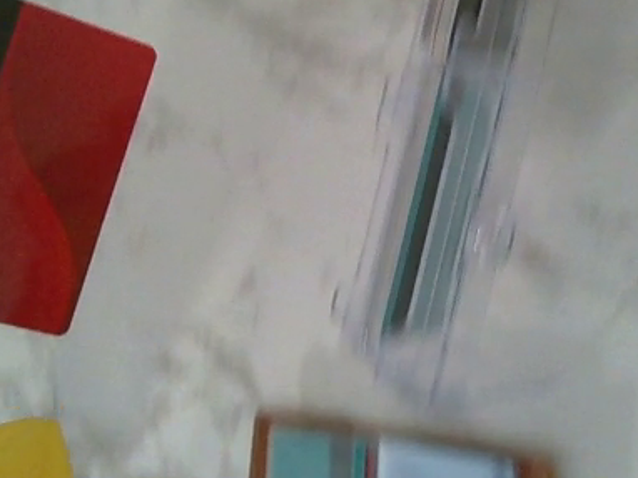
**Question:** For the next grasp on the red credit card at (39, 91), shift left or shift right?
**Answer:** The red credit card at (39, 91)? left.

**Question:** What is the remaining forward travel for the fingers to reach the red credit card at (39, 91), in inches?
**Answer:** Estimated 4.0 in.

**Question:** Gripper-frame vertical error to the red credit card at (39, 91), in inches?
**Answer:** Shift 1.0 in up.

